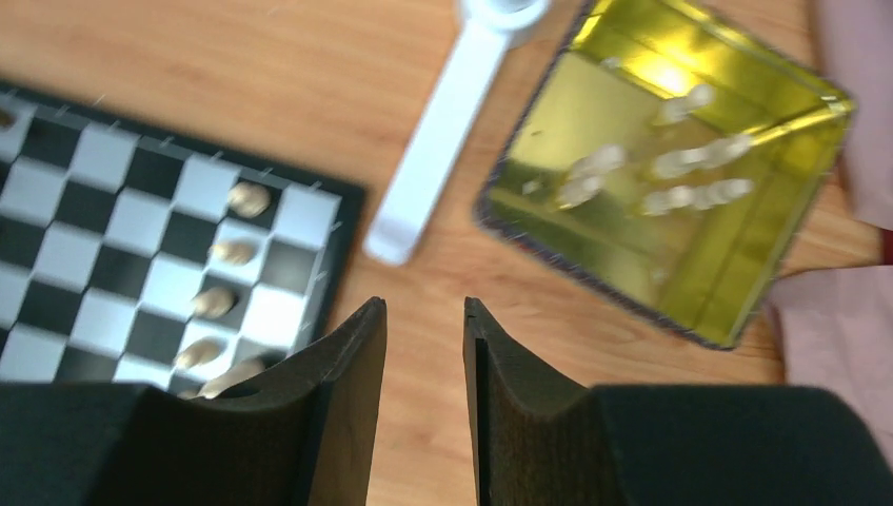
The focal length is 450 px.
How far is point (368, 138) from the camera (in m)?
0.300
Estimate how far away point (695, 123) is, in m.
0.309
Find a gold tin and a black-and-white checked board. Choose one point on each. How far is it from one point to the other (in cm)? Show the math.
Gold tin: pixel (683, 266), depth ≈ 30.3 cm
Black-and-white checked board: pixel (116, 215), depth ≈ 27.2 cm
Offset across the image ≈ 36.2 cm
Depth offset = 30.3 − 27.2 = 3.1 cm
Distance = √(offset across the image² + depth offset²) = √(36.2² + 3.1²) = 36.3 cm
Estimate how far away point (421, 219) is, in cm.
27.9
